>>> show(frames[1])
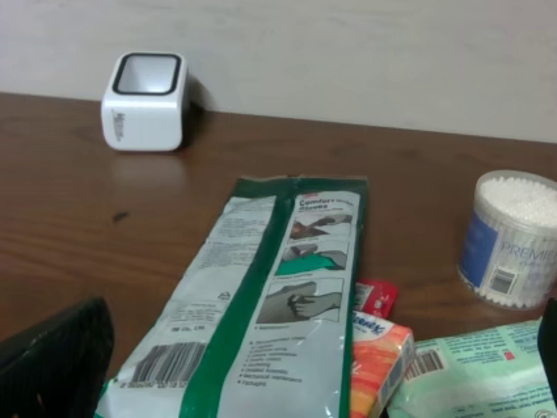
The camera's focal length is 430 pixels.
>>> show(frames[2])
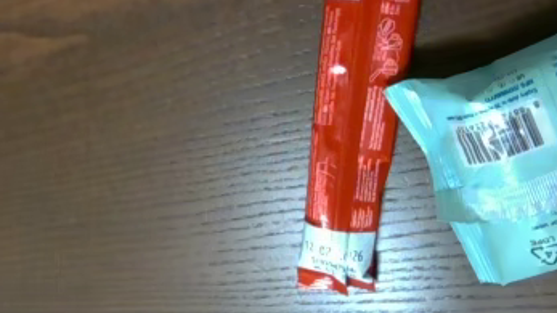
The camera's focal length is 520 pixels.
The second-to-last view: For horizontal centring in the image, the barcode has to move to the right.
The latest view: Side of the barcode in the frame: right.
